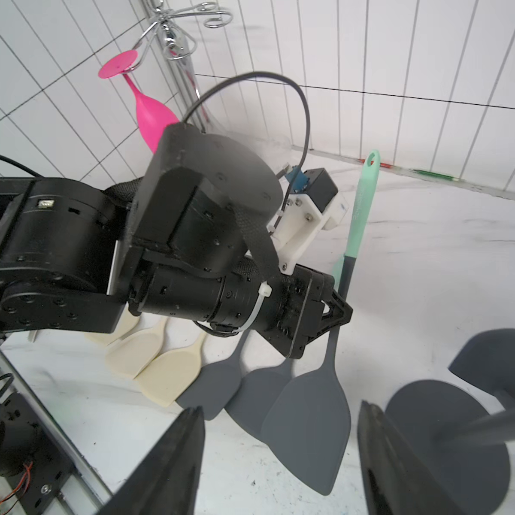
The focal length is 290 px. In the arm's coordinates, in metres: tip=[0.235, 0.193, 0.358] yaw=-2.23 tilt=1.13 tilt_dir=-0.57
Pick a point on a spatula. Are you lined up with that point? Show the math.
Spatula: pixel (174, 369)
Spot straight below the gripper: (328, 478)
Offset right in the picture ≈ -0.231 m
Offset up in the picture ≈ 0.131 m
Picture right, in the arm's axes = (cos(yaw), sin(yaw)) = (cos(-2.23), sin(-2.23)) = (-0.612, -0.790)
Picture up, in the arm's axes = (-sin(yaw), cos(yaw)) = (0.790, -0.612)
Move = offset right × picture right + offset up × picture up = -0.231 × (-0.612, -0.790) + 0.131 × (0.790, -0.612) = (0.245, 0.102) m
New position = tip + move = (0.235, 0.193) + (0.245, 0.102) = (0.480, 0.295) m
Length of the move = √(0.245² + 0.102²) = 0.265 m
Lined up (within 0.02 m)? 0.265 ≥ 0.02, so no
